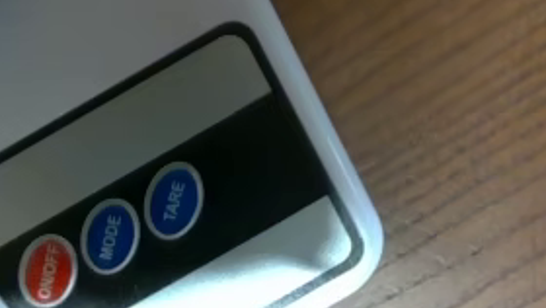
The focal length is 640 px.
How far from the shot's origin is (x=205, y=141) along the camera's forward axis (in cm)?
12.1

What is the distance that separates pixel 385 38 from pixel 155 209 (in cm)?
6.4

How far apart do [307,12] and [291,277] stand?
2.26 inches

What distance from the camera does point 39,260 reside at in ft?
0.394

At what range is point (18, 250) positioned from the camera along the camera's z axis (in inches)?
4.69

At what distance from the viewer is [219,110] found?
0.396ft

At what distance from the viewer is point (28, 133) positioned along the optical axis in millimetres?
116

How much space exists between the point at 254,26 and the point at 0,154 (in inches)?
2.06

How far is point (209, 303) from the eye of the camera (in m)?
0.128

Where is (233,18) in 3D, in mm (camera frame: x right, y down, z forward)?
(-7, -25, 119)

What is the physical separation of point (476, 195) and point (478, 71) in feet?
0.094

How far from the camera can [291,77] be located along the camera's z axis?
0.123 meters

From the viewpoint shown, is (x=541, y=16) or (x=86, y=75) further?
(x=541, y=16)

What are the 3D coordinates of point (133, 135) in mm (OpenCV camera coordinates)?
(-26, -3, 119)

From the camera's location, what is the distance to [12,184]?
0.117 m

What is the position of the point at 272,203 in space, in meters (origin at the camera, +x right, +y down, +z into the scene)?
(0.000, 0.010, 0.126)

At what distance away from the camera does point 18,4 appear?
0.112 meters

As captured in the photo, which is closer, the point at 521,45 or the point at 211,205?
the point at 211,205

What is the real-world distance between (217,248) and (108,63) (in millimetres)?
41

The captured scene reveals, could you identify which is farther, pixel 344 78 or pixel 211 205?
pixel 344 78
